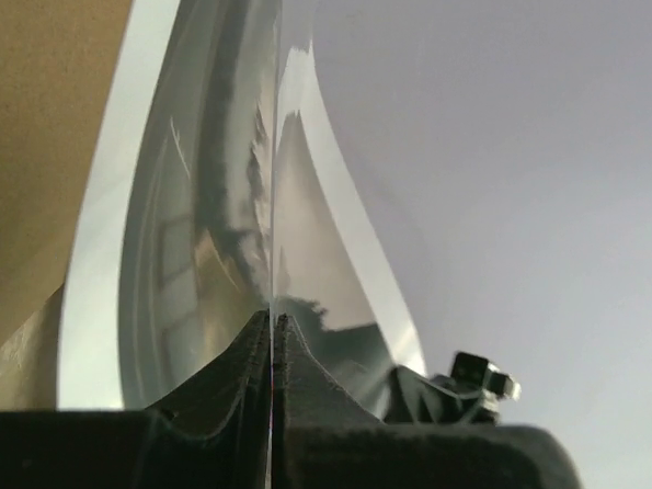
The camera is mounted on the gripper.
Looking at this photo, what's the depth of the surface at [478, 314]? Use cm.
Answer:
It's roughly 65.8 centimeters from the lens.
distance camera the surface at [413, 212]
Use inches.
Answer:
About 23.4 inches.
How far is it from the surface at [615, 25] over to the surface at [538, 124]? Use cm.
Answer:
~11.6 centimeters
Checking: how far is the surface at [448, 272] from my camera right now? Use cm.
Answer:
I'd estimate 63.1 centimeters.
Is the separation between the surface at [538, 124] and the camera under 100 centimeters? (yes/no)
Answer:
yes
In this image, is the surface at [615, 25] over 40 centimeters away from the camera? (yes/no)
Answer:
yes
